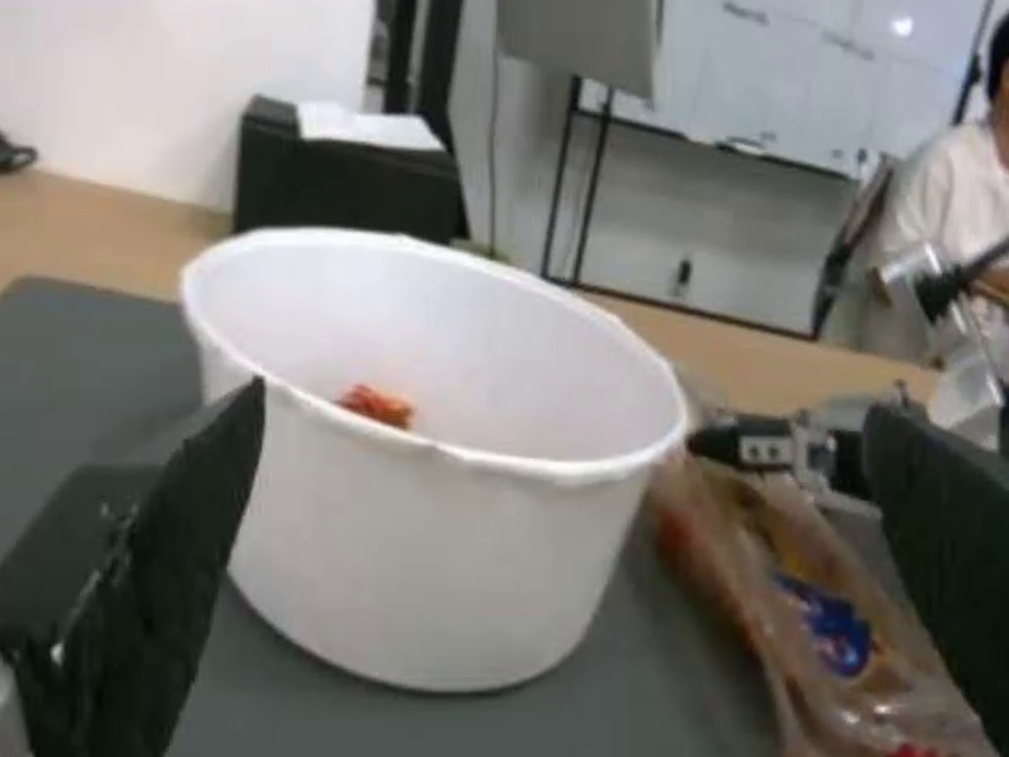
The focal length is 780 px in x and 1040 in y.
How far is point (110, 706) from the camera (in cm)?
8.2
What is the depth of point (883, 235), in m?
2.06
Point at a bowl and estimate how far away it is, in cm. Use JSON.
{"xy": [438, 459], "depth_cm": 26.2}
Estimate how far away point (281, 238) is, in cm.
40.8
